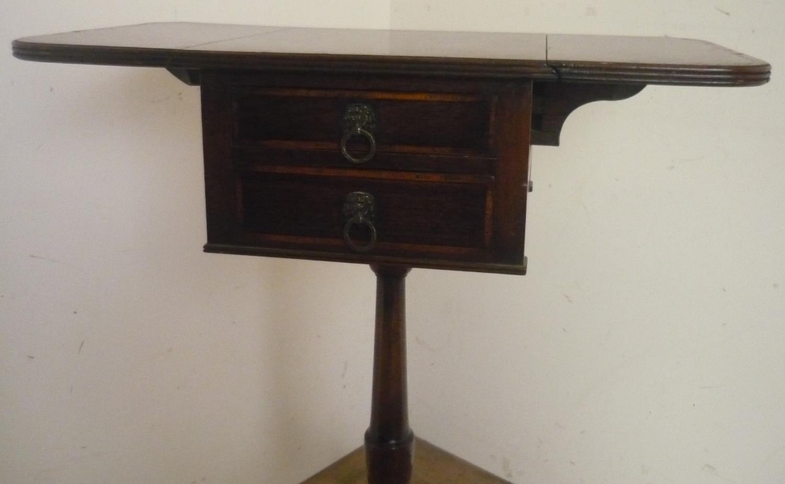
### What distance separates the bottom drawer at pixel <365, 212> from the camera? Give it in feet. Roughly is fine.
4 ft

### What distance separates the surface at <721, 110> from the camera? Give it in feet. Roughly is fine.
5 ft

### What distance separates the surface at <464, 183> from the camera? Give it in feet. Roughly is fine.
4 ft

